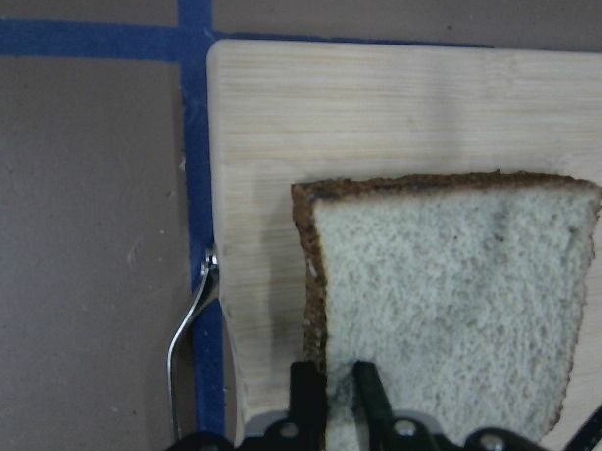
lens-to-spot at (350, 408) distance	5.6 inches
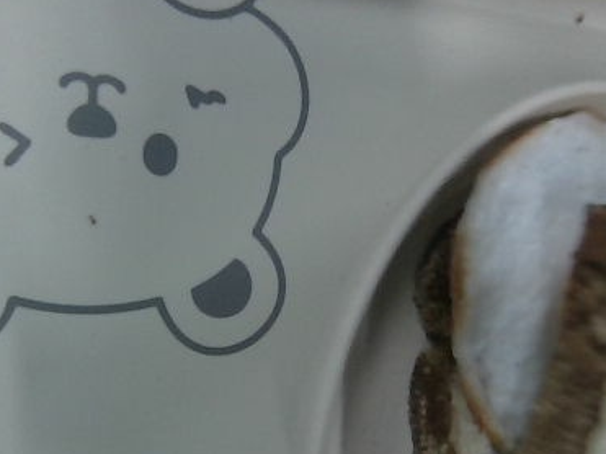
lens-to-spot at (374, 167) distance	8.7 inches
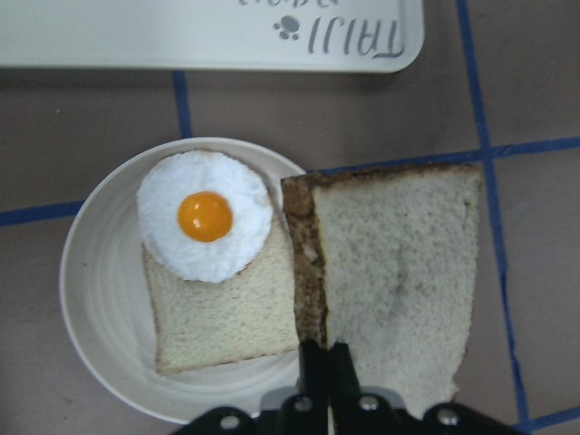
lens-to-spot at (195, 24) distance	12.4 inches
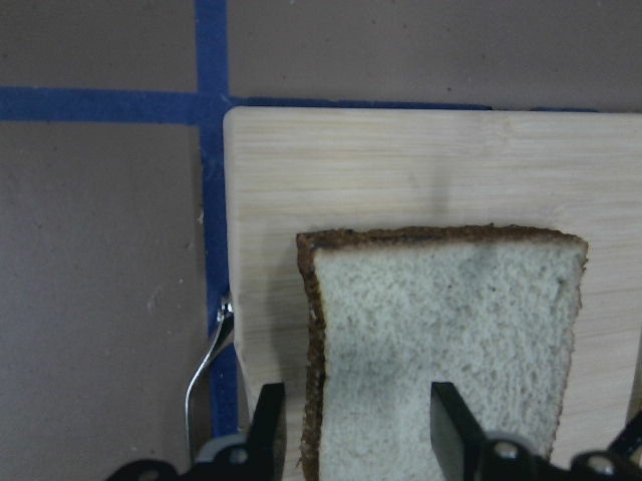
lens-to-spot at (443, 327) distance	6.4 inches
